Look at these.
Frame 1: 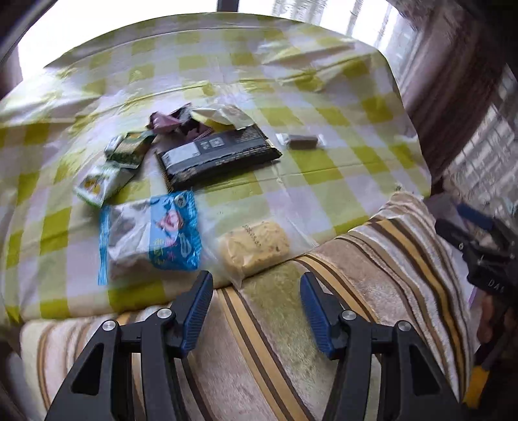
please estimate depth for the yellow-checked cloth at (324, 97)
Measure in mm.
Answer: 327
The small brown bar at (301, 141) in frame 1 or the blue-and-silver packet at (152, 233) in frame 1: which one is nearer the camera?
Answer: blue-and-silver packet
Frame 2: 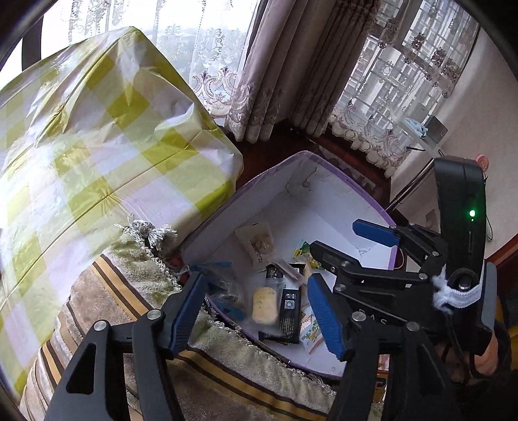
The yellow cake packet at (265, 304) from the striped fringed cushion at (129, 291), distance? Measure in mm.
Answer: 217
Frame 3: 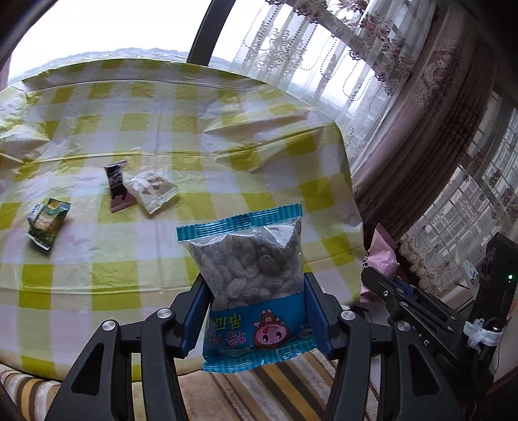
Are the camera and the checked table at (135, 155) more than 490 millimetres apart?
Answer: no
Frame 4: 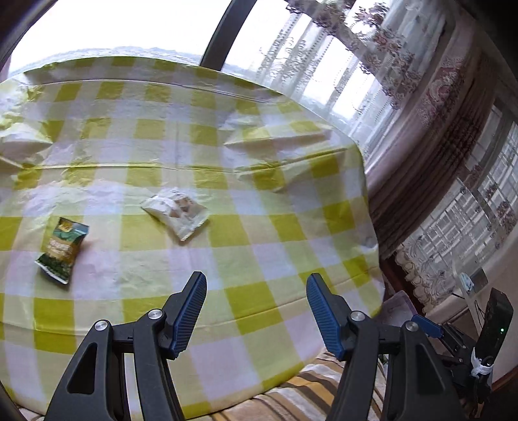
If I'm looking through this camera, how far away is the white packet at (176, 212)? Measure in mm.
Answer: 235
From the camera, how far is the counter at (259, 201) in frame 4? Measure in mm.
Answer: 345
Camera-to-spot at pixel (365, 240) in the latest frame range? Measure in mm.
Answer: 352
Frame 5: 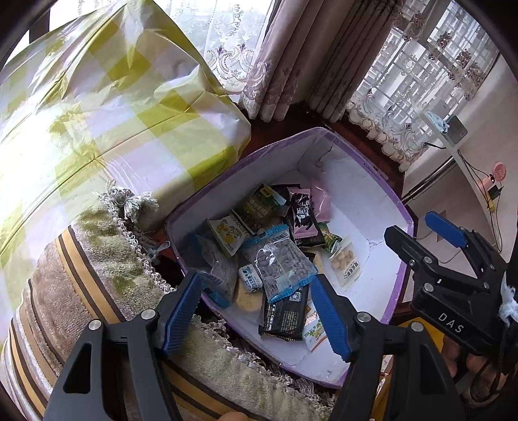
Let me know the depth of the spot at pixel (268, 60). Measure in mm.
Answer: 726
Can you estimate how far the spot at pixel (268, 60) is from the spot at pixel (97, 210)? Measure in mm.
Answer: 1011
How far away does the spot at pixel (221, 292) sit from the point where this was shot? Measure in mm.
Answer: 233
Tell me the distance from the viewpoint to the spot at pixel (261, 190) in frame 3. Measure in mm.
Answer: 356
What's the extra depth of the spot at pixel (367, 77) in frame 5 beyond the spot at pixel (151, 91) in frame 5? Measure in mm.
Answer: 846
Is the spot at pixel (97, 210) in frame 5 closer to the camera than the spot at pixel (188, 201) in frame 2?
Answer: yes
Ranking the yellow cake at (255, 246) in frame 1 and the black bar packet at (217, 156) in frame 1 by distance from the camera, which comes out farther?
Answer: black bar packet
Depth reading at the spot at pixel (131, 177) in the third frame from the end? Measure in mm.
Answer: 266
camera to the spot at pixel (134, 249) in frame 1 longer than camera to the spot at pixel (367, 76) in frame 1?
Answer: no
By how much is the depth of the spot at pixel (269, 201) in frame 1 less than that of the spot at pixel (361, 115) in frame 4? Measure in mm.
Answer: 565
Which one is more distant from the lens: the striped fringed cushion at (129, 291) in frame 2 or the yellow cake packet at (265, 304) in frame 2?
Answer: yellow cake packet
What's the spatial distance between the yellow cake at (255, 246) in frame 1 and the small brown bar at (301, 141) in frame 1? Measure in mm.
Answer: 161
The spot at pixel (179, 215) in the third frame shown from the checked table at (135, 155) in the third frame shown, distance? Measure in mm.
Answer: 160
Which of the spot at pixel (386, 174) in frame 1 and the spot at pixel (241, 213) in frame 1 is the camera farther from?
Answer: spot at pixel (386, 174) in frame 1
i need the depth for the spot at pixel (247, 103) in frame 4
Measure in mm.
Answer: 447
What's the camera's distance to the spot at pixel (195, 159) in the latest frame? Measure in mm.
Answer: 171
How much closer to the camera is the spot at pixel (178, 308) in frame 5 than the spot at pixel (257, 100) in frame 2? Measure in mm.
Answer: 850
